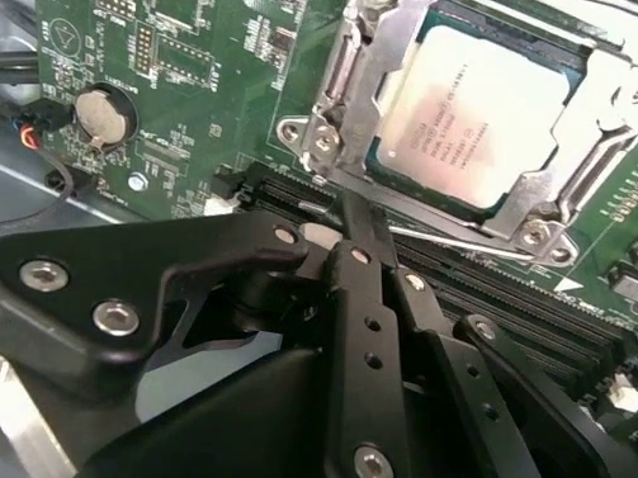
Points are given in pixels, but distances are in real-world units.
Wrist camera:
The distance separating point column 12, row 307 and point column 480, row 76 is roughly 4.6 in.
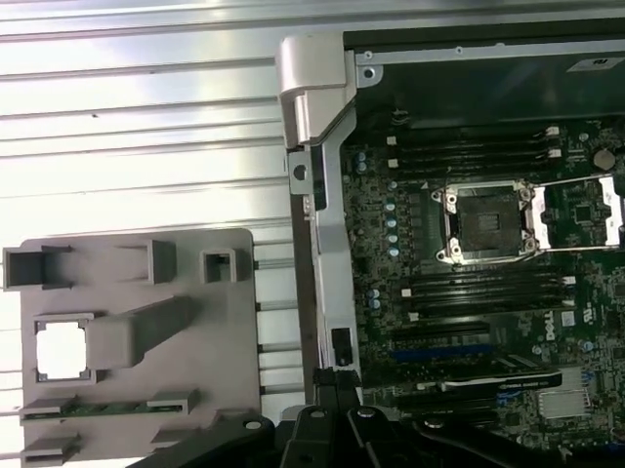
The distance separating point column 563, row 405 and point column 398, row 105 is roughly 12.0 in.
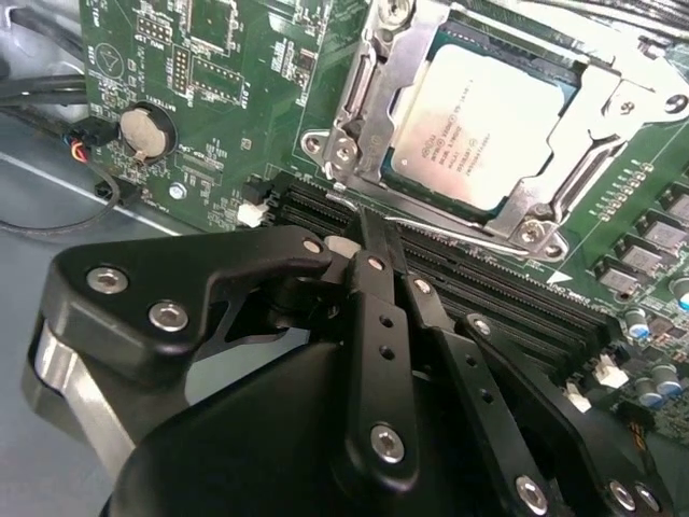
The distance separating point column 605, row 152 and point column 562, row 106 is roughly 0.8 in.
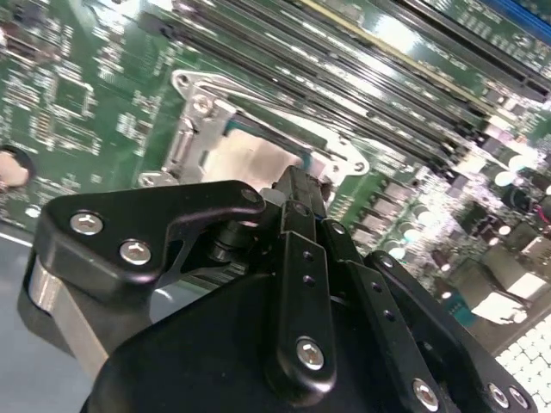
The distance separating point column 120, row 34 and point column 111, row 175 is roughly 2.7 in.
